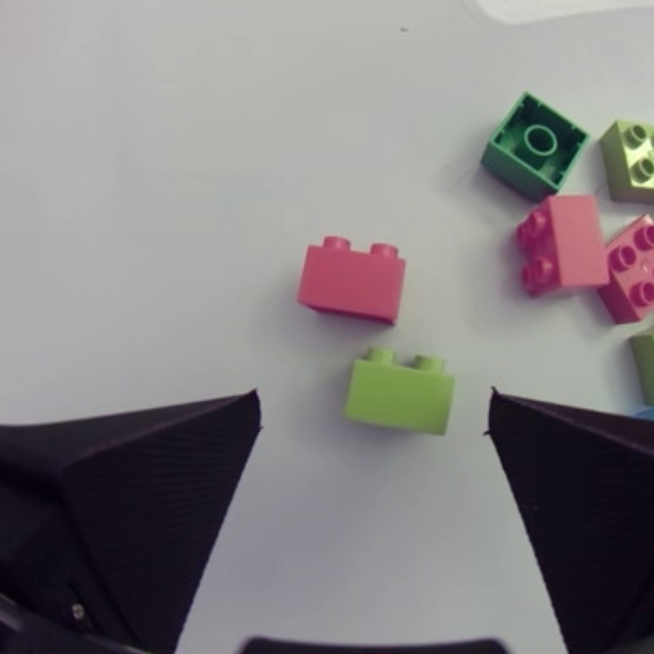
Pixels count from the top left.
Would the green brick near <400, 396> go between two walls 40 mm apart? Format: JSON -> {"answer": true}
